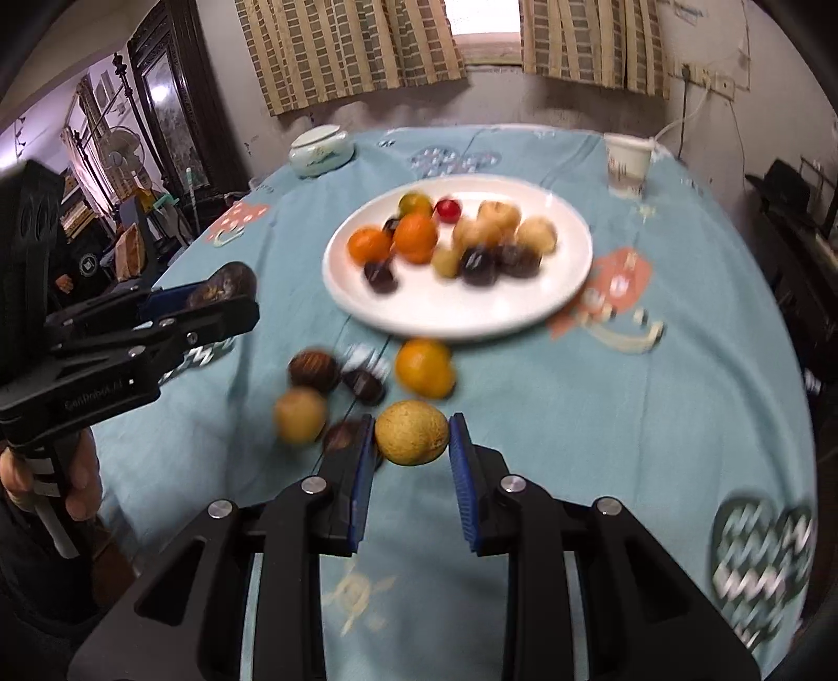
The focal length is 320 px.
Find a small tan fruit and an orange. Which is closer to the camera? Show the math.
Small tan fruit: at (411, 431), depth ≈ 10.7 cm
Orange: at (426, 372), depth ≈ 20.3 cm
Comparison: 10.7 < 20.3
Closer: small tan fruit
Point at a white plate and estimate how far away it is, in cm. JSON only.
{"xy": [429, 306], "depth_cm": 26.8}
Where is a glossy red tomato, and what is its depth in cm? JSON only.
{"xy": [449, 209], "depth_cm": 32.6}
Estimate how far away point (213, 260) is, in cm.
42.6
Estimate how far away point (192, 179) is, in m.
1.297
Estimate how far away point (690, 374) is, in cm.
17.3
